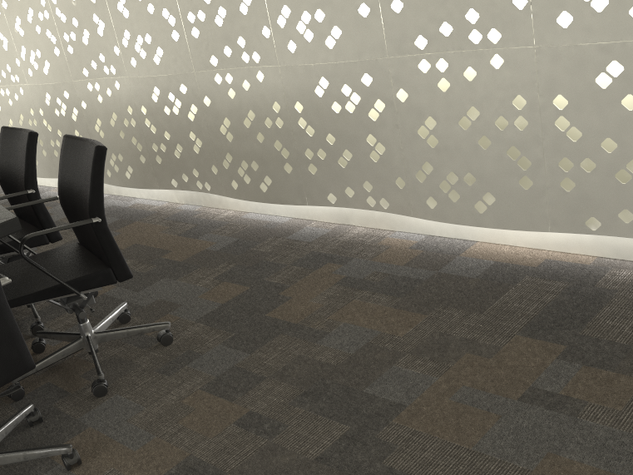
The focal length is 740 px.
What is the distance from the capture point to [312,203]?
3402 mm

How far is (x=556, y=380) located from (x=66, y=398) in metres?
1.51

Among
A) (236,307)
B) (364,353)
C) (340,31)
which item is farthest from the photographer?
(340,31)

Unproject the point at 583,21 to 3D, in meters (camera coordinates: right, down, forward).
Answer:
(0.81, -0.65, 2.24)

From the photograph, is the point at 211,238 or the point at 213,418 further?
the point at 211,238

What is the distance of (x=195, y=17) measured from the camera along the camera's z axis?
3551 millimetres

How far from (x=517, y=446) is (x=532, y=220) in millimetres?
1082

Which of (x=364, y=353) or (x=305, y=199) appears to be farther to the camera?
(x=305, y=199)

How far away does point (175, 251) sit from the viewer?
3.50m

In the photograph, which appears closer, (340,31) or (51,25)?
(340,31)

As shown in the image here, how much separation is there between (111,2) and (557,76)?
246 centimetres

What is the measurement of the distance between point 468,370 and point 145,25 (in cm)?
252

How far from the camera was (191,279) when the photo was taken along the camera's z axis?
123 inches

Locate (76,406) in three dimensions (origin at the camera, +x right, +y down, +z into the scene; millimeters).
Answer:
(-760, 535, 2327)

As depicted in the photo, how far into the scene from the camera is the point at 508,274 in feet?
8.56

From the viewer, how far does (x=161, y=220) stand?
4032mm

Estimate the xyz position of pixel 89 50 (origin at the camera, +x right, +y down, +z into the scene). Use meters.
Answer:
(-1.29, -1.06, 4.18)

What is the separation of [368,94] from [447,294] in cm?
88

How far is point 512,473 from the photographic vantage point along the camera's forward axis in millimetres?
1678

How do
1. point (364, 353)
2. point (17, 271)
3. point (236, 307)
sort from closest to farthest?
point (364, 353) → point (17, 271) → point (236, 307)

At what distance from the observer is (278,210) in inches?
145

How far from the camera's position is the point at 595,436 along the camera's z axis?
1.74 meters

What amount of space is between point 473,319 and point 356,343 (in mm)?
383
